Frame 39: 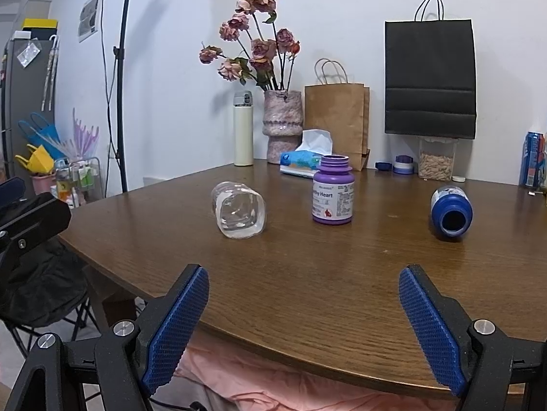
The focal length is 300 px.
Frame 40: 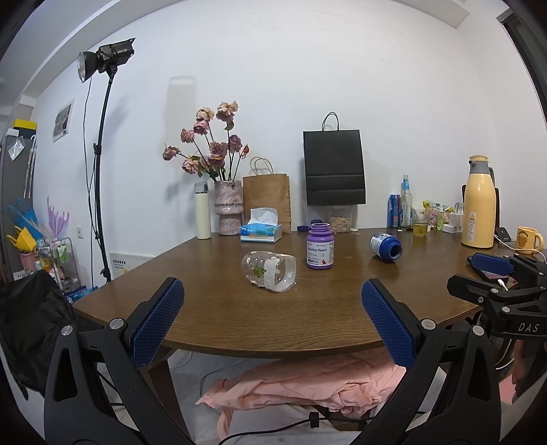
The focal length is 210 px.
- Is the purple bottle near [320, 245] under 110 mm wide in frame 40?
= Yes.
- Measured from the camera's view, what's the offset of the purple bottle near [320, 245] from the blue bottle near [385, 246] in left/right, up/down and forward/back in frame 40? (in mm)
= left 172, up 9 and back 3
